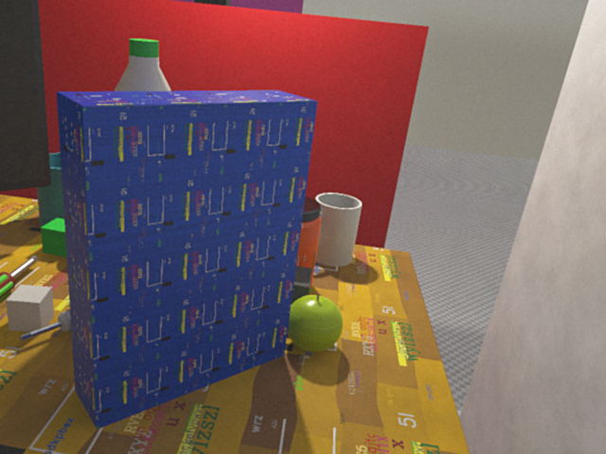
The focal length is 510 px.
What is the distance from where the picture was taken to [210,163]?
1.341 ft

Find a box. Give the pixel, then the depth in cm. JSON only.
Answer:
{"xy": [179, 237], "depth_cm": 41.5}

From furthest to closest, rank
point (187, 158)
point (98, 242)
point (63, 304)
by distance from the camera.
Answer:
point (63, 304) > point (187, 158) > point (98, 242)

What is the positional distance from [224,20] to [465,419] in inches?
36.95

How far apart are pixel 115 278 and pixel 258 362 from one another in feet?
0.690

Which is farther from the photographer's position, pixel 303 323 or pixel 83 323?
pixel 303 323

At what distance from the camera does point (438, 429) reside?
0.494 m

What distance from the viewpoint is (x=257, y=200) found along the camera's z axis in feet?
1.495

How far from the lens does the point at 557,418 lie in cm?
65.7

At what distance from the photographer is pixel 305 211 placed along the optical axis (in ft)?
2.116

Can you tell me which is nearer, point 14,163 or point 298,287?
point 298,287

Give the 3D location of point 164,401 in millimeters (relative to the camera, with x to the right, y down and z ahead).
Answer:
(-131, 165, 471)

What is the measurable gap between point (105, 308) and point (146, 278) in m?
0.039

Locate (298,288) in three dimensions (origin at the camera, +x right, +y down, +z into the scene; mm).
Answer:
(-6, 74, 613)

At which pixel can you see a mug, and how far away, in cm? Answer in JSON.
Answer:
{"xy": [337, 228], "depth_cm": 76.6}

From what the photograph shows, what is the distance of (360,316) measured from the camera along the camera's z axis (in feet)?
2.181

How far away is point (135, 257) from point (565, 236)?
569mm

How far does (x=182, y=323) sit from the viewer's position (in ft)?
1.478

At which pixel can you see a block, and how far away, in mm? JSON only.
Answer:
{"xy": [29, 307], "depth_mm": 529}

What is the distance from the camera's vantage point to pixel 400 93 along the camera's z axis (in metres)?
1.116
